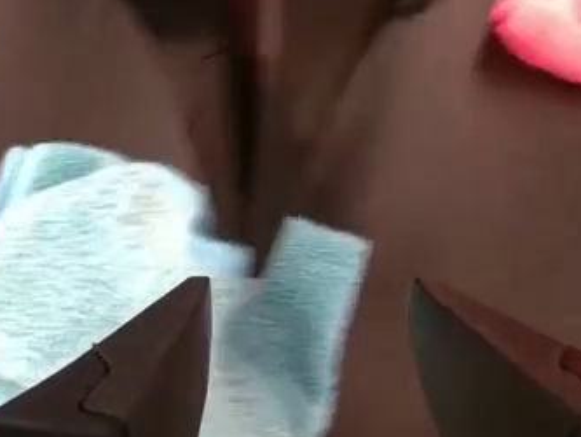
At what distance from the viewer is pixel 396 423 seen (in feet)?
0.661

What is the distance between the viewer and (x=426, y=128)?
0.246 m

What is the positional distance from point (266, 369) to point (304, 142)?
100 mm

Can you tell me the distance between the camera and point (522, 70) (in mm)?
257

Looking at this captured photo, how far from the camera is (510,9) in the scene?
0.840 ft

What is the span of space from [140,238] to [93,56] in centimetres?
10.8

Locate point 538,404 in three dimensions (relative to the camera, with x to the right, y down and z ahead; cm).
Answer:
(2.9, 2.2, 6.7)

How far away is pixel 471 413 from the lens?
3.27 inches

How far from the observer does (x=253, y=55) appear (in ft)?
0.402

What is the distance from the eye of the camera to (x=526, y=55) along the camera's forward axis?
0.842ft

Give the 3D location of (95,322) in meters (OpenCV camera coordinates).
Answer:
(-0.070, 0.037, 0.198)

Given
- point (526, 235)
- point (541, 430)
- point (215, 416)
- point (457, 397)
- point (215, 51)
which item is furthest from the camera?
point (526, 235)

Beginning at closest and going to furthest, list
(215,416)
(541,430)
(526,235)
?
(541,430)
(215,416)
(526,235)

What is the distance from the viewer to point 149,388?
6.5 cm

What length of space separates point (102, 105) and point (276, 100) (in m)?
0.162

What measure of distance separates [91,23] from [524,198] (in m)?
0.215

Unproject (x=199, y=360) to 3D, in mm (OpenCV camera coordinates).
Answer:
(-15, 23, 91)

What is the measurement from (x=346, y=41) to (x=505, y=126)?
0.160 m

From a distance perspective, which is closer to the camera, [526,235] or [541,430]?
[541,430]

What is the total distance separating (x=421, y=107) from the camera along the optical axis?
0.250 meters

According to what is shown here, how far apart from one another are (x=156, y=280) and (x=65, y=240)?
0.123 feet

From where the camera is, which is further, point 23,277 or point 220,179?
point 23,277

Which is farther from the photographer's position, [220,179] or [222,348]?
[222,348]
